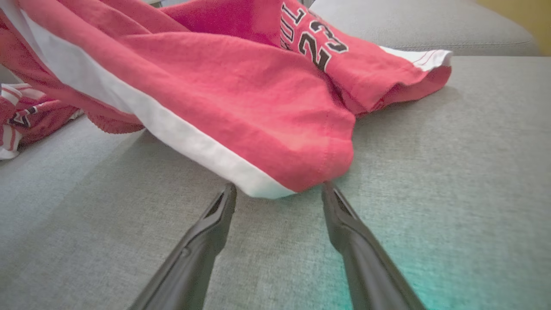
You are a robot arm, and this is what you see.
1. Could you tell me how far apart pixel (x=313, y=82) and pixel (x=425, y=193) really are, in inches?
Best guess: 4.0 in.
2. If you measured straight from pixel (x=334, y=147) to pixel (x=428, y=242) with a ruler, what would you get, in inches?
Just about 2.5 in.
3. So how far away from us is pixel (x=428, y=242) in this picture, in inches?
Close to 3.8 in.
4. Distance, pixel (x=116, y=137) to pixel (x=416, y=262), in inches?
Approximately 11.0 in.
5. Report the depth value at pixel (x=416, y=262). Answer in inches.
Depth: 3.6 in.
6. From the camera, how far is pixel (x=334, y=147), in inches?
Pixel (x=334, y=147) sits about 4.7 in away.
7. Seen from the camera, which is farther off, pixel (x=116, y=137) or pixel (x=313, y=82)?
Pixel (x=116, y=137).
